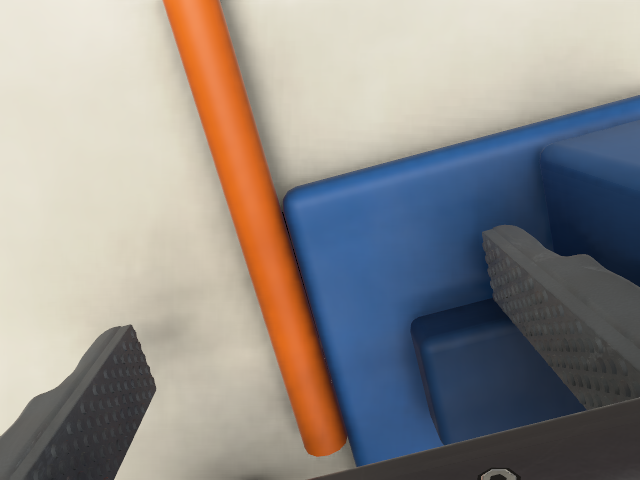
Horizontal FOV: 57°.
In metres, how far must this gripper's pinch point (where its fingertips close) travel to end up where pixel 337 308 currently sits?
0.012

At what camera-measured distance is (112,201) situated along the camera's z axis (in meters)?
0.195

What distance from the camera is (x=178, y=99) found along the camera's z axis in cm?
18.7

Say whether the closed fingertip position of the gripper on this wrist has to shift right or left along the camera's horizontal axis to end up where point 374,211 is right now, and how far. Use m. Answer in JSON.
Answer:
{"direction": "right", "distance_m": 0.019}

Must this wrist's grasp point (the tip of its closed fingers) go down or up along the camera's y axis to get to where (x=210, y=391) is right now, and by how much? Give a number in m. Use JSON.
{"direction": "down", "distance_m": 0.033}

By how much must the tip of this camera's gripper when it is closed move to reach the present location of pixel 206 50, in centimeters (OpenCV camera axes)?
(-3.1, -7.7, -1.6)

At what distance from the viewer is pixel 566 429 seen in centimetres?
6.9

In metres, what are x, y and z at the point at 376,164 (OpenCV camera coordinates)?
(0.019, -0.025, 0.195)

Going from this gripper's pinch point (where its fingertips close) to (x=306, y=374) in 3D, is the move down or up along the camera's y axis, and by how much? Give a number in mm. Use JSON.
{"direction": "down", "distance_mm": 22}

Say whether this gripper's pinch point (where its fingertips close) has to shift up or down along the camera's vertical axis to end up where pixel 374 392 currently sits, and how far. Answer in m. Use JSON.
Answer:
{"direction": "down", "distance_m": 0.030}

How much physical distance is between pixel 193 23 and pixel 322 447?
144mm

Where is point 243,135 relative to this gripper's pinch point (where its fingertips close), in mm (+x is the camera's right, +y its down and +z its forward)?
(-21, -54, -8)

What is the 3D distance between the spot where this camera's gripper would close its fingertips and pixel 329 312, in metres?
0.010

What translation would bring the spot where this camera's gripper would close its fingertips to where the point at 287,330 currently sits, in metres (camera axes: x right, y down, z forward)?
(-0.009, 0.007, 0.008)

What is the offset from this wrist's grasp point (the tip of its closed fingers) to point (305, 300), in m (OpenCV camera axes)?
(-0.003, -0.002, 0.012)

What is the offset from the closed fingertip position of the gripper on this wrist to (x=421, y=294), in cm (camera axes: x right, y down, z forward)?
(3.5, -0.5, 0.9)

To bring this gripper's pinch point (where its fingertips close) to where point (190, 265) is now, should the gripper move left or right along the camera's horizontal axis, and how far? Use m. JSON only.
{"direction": "left", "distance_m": 0.043}

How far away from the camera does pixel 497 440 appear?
0.070 m
